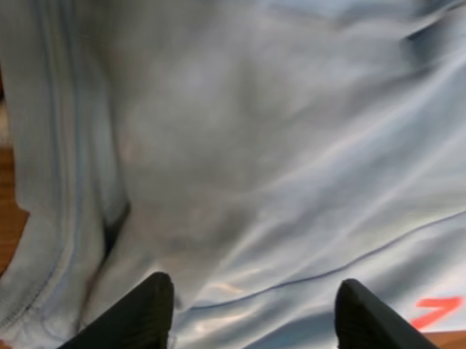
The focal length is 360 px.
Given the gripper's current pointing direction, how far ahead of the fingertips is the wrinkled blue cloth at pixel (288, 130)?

~7 cm

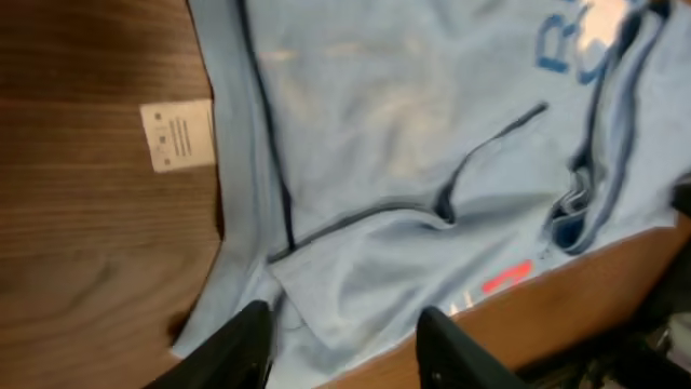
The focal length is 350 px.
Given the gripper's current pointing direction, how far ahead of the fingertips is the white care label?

~6 cm

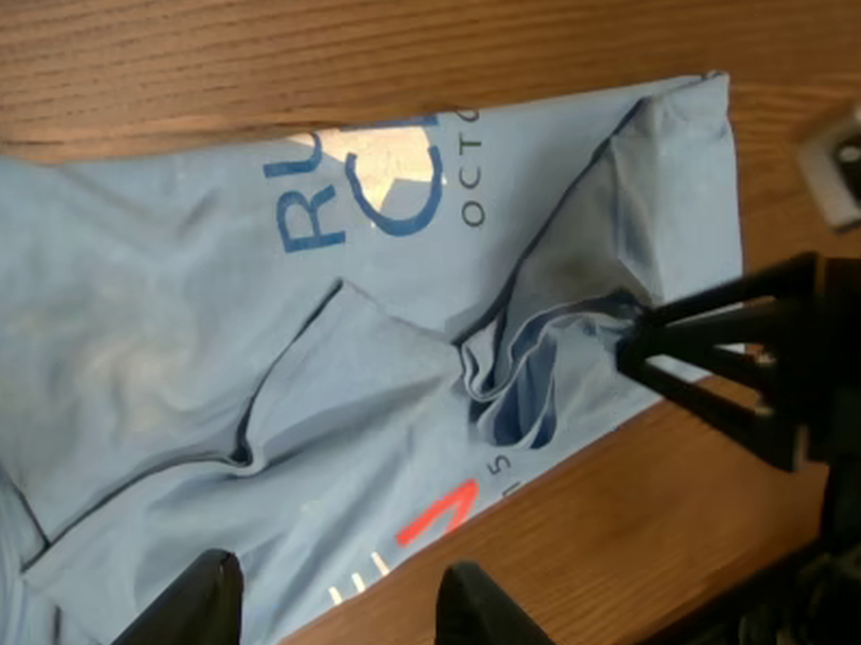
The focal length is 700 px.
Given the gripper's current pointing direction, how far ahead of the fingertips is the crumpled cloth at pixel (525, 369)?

~25 cm

